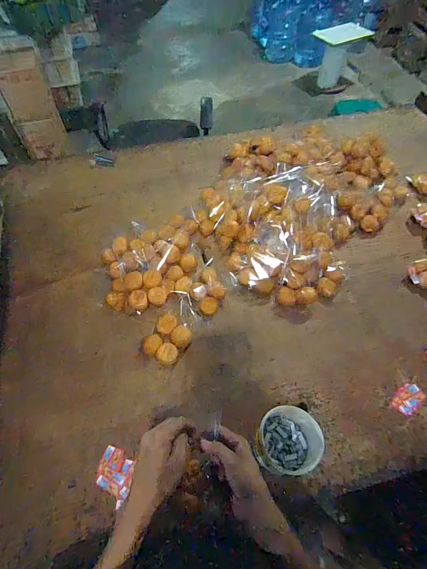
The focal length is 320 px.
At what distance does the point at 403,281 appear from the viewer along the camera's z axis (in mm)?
912

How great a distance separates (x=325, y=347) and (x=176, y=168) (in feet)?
2.589

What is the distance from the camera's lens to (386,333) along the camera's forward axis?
0.817 metres

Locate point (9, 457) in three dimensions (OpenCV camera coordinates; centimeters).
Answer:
(-41.7, 35.4, 63.6)

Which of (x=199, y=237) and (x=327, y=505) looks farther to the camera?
(x=199, y=237)

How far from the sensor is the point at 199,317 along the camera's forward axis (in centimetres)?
82.2

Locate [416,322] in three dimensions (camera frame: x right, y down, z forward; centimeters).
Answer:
(52.6, 10.0, 86.9)

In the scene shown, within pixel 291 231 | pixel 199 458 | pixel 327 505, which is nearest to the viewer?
pixel 199 458

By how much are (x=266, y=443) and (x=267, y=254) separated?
1.537 feet

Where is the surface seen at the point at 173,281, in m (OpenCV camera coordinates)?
(-0.109, -0.007, 0.860)

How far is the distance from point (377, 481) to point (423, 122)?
1.270 metres

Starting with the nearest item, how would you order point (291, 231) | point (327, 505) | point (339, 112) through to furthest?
point (327, 505) → point (291, 231) → point (339, 112)

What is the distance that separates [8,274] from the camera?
88.8cm

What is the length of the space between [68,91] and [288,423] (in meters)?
2.460

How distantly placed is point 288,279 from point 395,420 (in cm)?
39.1

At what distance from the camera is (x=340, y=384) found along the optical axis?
29.84 inches

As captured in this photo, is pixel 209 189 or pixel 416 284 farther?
pixel 209 189

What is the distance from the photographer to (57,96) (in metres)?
1.993

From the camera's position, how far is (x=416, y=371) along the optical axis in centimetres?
78.9

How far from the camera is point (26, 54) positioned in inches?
78.76

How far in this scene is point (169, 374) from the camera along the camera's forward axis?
0.750m

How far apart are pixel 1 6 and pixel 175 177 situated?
180.7 centimetres

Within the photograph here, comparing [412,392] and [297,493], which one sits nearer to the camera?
[297,493]
